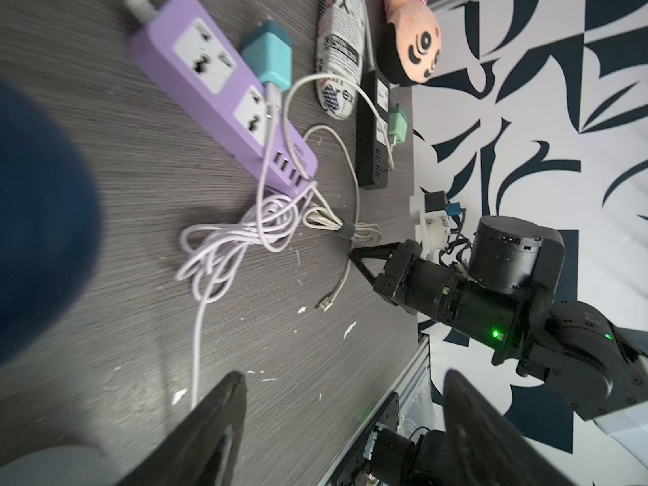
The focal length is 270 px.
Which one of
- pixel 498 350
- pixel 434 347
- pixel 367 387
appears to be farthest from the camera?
pixel 434 347

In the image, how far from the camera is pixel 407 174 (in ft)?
1.89

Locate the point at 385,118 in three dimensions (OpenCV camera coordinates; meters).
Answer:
(0.095, -0.179, 0.407)

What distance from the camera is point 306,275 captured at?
0.32 m

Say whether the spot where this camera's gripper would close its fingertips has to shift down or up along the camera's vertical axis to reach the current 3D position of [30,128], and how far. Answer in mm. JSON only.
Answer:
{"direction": "up", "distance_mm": 74}

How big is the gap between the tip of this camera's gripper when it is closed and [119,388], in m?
0.16

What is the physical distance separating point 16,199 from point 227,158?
0.586ft

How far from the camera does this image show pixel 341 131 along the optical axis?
371 millimetres

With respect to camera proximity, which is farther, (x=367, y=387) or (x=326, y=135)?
(x=367, y=387)

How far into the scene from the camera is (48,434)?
0.16 metres

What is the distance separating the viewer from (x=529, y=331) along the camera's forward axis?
22.9 centimetres

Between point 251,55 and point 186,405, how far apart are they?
0.27m

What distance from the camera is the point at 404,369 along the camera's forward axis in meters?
0.57

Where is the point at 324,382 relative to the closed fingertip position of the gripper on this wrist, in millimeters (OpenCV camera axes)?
(-4, 120, 258)

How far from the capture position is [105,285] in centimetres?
17.4

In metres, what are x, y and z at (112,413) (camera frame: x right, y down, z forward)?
(-0.131, 0.099, 0.180)

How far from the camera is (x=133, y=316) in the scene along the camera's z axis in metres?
0.19

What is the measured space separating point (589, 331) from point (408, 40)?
0.41 m

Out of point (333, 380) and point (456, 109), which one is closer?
point (333, 380)

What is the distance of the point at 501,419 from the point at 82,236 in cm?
12.4

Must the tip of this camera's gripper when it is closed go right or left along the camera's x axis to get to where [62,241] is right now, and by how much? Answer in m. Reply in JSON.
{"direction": "left", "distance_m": 0.075}

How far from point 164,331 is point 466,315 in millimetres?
262

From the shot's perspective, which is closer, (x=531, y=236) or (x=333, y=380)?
(x=531, y=236)

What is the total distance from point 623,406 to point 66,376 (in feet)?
1.25

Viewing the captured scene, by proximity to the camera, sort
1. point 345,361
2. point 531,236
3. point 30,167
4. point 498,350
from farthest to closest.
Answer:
point 345,361 → point 498,350 → point 531,236 → point 30,167

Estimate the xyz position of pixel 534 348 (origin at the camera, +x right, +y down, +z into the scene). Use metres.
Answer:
(0.176, 0.082, 0.220)

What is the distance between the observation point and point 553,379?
218 millimetres
